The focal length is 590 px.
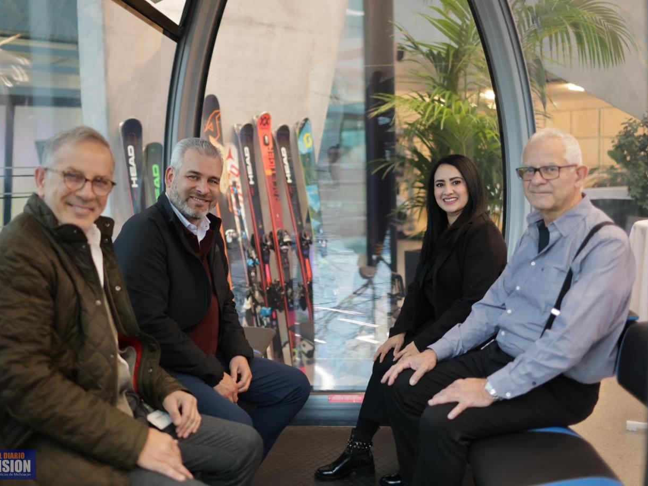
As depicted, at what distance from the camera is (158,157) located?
11.7ft

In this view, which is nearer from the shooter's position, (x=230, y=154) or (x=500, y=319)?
(x=500, y=319)

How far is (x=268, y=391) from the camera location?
7.78 feet

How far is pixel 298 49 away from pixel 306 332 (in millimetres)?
1800

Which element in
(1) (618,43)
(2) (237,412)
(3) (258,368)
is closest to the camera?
(2) (237,412)

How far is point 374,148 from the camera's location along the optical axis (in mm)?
3583

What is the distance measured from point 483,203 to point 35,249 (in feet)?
5.89

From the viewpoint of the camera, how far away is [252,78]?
12.2 ft

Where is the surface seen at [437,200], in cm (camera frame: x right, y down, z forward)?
(50, -19, 259)

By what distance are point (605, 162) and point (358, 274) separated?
1568 millimetres

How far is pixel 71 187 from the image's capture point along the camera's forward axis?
1.50m

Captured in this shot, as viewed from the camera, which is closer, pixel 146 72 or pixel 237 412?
pixel 237 412

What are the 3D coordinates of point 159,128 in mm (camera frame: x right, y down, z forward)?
(-999, -695, 3552)

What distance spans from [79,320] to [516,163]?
257 centimetres

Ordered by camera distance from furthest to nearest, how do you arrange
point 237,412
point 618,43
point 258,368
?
1. point 618,43
2. point 258,368
3. point 237,412

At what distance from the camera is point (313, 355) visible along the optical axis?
3847 millimetres

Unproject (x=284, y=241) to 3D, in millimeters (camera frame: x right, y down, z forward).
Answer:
(-255, -9, 3825)

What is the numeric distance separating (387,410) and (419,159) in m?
1.77

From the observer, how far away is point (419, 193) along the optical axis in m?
3.59

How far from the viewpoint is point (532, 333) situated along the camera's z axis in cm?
193

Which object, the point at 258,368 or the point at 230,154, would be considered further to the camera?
the point at 230,154

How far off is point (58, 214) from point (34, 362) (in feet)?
1.24

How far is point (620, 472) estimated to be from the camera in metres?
2.50
